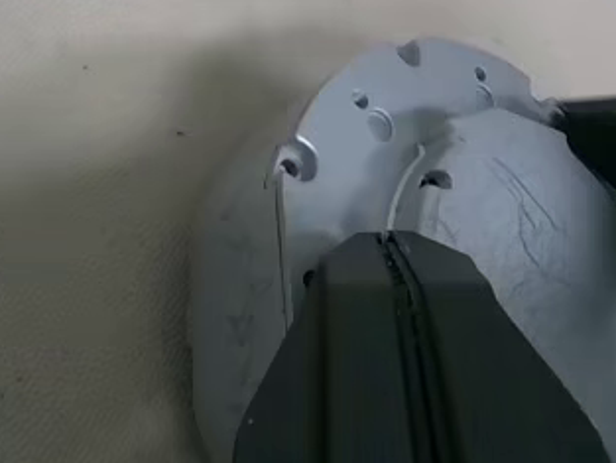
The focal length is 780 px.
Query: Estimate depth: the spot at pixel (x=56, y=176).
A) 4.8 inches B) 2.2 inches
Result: A
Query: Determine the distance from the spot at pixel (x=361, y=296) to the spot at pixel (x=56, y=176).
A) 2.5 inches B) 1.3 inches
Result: A
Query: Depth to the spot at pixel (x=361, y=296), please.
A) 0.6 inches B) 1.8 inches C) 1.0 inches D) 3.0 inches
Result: D
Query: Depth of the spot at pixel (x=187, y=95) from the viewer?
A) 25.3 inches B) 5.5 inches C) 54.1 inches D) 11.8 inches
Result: B
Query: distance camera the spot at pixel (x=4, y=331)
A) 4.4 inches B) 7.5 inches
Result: A
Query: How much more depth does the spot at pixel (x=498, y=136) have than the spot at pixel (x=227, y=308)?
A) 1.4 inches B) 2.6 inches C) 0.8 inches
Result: C
